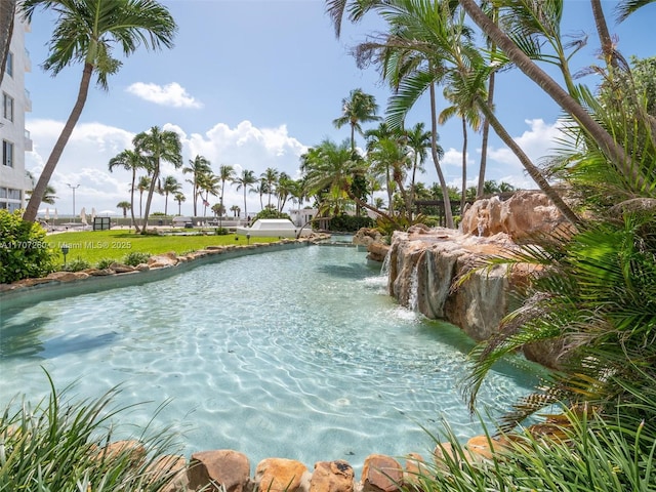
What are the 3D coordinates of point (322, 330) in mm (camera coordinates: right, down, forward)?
(-105, 1578, 6008)

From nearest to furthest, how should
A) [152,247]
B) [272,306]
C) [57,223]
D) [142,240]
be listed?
[272,306] < [152,247] < [142,240] < [57,223]

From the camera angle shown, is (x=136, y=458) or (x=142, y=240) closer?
(x=136, y=458)

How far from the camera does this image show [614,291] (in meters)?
1.84

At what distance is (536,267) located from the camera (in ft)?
14.0

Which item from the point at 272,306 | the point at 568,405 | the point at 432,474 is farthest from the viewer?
the point at 272,306

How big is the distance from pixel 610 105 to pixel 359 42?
8.75 feet

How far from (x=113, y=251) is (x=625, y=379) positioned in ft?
54.2

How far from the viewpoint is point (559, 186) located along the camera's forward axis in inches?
99.0

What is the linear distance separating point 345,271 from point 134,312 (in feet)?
26.1

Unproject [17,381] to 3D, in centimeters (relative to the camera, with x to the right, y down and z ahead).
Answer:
(-371, 163, 385)

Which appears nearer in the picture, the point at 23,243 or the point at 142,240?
the point at 23,243

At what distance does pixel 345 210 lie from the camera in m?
35.8

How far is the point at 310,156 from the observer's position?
2320 centimetres

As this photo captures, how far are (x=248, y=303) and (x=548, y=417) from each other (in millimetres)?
6610

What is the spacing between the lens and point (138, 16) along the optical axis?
31.9ft

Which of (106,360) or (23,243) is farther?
(23,243)

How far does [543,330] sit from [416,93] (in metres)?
3.44

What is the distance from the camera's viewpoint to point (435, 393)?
380 centimetres

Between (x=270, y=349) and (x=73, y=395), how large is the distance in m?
2.43

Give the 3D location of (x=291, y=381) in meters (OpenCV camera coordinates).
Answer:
(-0.46, 1.71, 4.05)

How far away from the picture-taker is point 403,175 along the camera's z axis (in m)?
23.1

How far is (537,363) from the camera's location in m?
4.55
